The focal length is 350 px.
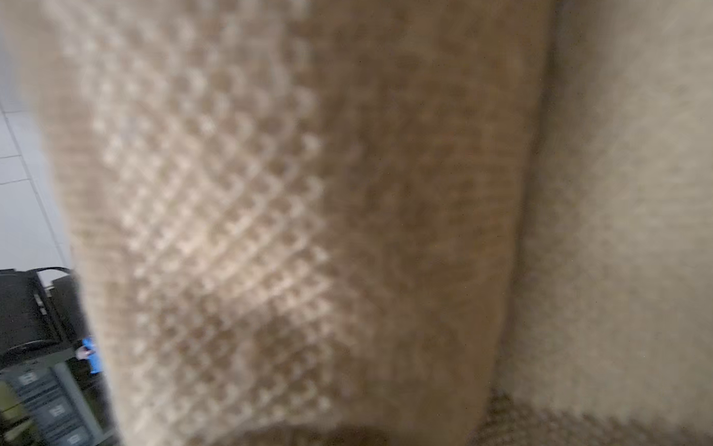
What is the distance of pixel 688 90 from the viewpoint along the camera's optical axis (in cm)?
4.4

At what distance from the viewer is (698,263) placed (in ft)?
0.157

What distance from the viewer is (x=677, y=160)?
4.6 centimetres

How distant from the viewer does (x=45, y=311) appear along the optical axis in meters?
0.346

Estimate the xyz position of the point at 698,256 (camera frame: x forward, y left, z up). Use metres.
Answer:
(0.048, -0.047, -0.004)

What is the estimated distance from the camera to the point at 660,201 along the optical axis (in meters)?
0.048

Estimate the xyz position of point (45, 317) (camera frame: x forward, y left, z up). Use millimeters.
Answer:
(343, 313, -89)

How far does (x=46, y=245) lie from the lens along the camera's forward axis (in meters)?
0.643

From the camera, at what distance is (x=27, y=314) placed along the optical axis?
333 mm

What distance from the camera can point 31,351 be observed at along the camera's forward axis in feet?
1.073

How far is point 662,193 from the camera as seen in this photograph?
4.8 cm

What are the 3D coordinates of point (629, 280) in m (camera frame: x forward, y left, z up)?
(0.053, -0.042, -0.008)
